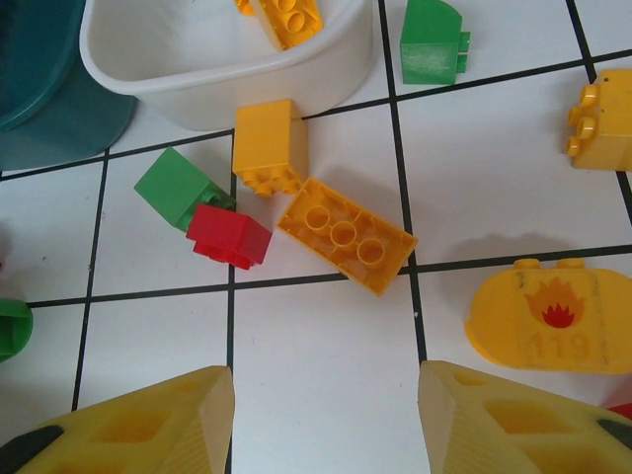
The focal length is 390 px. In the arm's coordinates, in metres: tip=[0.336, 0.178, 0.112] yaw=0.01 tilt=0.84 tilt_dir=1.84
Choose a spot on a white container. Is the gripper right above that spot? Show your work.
White container: at (227, 69)
Where the gripper would land: (382, 380)
Error right in the image ≈ -0.052 m
Error up in the image ≈ 0.137 m
Image right, in the arm's axes = (cos(yaw), sin(yaw)) = (cos(0.01), sin(0.01)) = (1.000, 0.010)
Image up, in the arm's axes = (-sin(yaw), cos(yaw)) = (-0.010, 1.000)
Move = error right × image right + error up × image up = -0.052 × (1.000, 0.010) + 0.137 × (-0.010, 1.000) = (-0.053, 0.136) m
Goal = tip + move = (0.336, 0.178) + (-0.053, 0.136) = (0.283, 0.314) m
Distance to move = √((-0.053)² + 0.136²) = 0.146 m
Lined up (within 0.02 m)? 0.146 ≥ 0.02, so no
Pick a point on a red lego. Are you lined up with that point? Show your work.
Red lego: at (227, 236)
Where the gripper would land: (382, 380)
Error right in the image ≈ -0.066 m
Error up in the image ≈ 0.069 m
Image right, in the arm's axes = (cos(yaw), sin(yaw)) = (cos(0.01), sin(0.01)) = (1.000, 0.010)
Image up, in the arm's axes = (-sin(yaw), cos(yaw)) = (-0.010, 1.000)
Move = error right × image right + error up × image up = -0.066 × (1.000, 0.010) + 0.069 × (-0.010, 1.000) = (-0.067, 0.068) m
Goal = tip + move = (0.336, 0.178) + (-0.067, 0.068) = (0.269, 0.246) m
Distance to move = √((-0.067)² + 0.068²) = 0.095 m
Lined up (within 0.02 m)? 0.095 ≥ 0.02, so no
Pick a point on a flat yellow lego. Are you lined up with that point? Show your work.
Flat yellow lego: at (346, 238)
Where the gripper would land: (382, 380)
Error right in the image ≈ -0.010 m
Error up in the image ≈ 0.066 m
Image right, in the arm's axes = (cos(yaw), sin(yaw)) = (cos(0.01), sin(0.01)) = (1.000, 0.010)
Image up, in the arm's axes = (-sin(yaw), cos(yaw)) = (-0.010, 1.000)
Move = error right × image right + error up × image up = -0.010 × (1.000, 0.010) + 0.066 × (-0.010, 1.000) = (-0.011, 0.066) m
Goal = tip + move = (0.336, 0.178) + (-0.011, 0.066) = (0.325, 0.244) m
Distance to move = √((-0.011)² + 0.066²) = 0.067 m
Lined up (within 0.02 m)? 0.067 ≥ 0.02, so no
